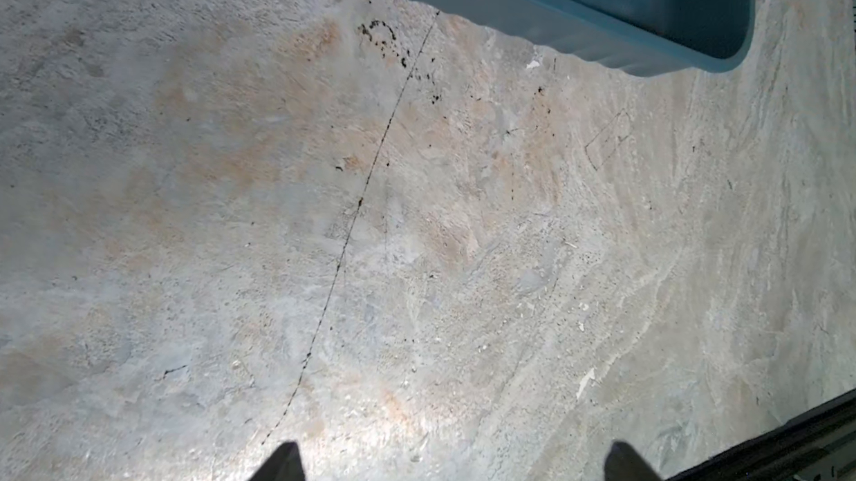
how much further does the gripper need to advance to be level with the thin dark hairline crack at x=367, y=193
0.159 m
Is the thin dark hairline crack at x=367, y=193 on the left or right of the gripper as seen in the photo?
Left
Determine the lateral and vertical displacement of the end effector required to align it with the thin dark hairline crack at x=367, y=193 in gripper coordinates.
Left by 0.043 m and down by 0.021 m
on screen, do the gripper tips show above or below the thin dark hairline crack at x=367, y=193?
Below
